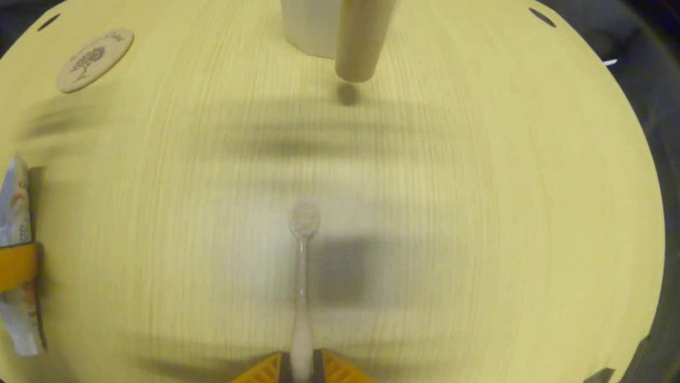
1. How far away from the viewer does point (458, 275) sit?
About 5.9 inches.
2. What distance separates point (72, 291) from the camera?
About 4.6 inches.
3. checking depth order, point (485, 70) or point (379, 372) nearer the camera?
Point (379, 372).
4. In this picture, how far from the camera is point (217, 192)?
About 5.8 inches.
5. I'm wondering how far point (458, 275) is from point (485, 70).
About 7.3 inches.
